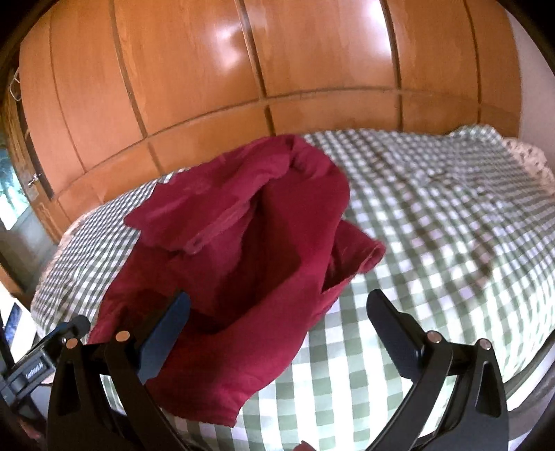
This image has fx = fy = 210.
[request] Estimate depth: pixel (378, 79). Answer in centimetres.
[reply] Approx. 42.5 centimetres
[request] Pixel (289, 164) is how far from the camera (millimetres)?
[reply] Approx. 345 millimetres
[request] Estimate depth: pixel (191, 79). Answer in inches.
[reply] Approx. 17.2 inches
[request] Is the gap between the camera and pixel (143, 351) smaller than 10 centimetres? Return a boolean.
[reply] True
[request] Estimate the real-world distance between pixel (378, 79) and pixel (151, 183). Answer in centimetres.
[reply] Approx. 72.1 centimetres
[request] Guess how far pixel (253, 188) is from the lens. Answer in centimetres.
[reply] Approx. 29.1 centimetres
